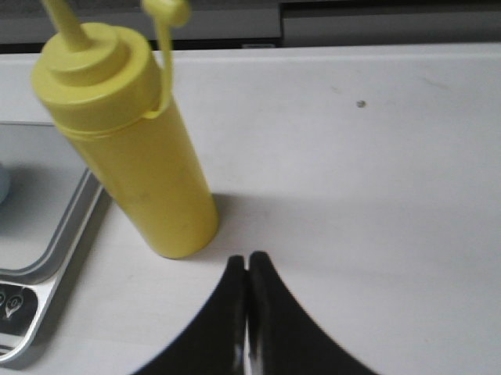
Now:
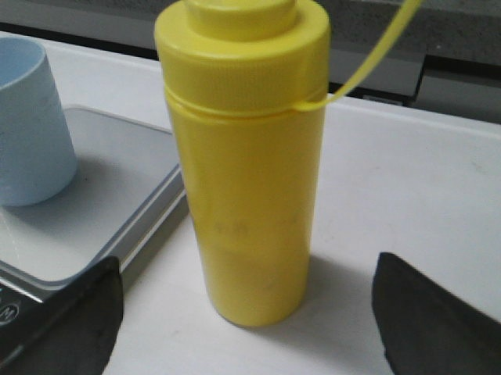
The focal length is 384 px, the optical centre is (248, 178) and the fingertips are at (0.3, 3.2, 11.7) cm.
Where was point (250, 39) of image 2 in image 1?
[98, 81]
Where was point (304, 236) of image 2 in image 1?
[198, 186]
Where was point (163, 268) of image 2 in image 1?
[108, 235]
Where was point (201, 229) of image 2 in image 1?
[121, 203]
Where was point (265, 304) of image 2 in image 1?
[187, 238]
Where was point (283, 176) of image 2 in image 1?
[158, 158]
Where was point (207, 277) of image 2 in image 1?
[140, 233]
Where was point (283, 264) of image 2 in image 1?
[188, 209]
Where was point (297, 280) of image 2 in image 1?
[205, 216]
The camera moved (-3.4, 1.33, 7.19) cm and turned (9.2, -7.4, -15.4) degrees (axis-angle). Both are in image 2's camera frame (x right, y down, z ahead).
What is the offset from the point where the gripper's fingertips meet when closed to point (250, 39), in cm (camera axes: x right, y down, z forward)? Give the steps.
Same point in image 1: (98, 81)
Lens distortion: small
With the camera's turn undone = (98, 81) rotated by (-9.2, 7.4, 15.4) degrees = (177, 119)
Shift in y = 119 − 39 = 80 px
Pixels from centre = 119 − 178 = -59 px
Depth = (focal length × move down − pixels from centre × move ahead) / shift = (384 × 1.33 − (-59) × 7.19) / 80 = (510.72 − (-424.21)) / 80 = 934.93 / 80 = 11.7 cm
Right of the camera = (x − centre x) × depth / focal length = (250 − 248) × 11.7 / 384 = 0.1 cm
Down from the camera = (y − centre y) × depth / focal length = (39 − 178) × 11.7 / 384 = -4.2 cm
From the fingertips = (right, down, depth) − fingertips = (0.1, -4.2, 11.7) − (0.3, 3.2, 11.7) = (-0.2, -7.4, 0.0) cm
Between the fingers? no
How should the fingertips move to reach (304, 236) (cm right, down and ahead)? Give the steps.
Same point in image 1: (198, 186)
Lens distortion: small
With the camera's turn undone = (198, 186) rotated by (-9.2, 7.4, 15.4) degrees = (238, 240)
Shift in x = 238 − 304 = -66 px
Pixels from centre = 238 − 248 = -10 px
Depth = (focal length × move right − pixels from centre × move ahead) / shift = (384 × (-3.4) − (-10) × 7.19) / (-66) = (-1305.6 − (-71.9)) / (-66) = -1233.7 / (-66) = 18.7 cm
Right of the camera = (x − centre x) × depth / focal length = (304 − 248) × 18.7 / 384 = 2.7 cm
Down from the camera = (y − centre y) × depth / focal length = (236 − 178) × 18.7 / 384 = 2.8 cm
From the fingertips = (right, down, depth) − fingertips = (2.7, 2.8, 18.7) − (0.3, 3.2, 11.7) = (2.4, -0.4, 7.0) cm
Between the fingers? no
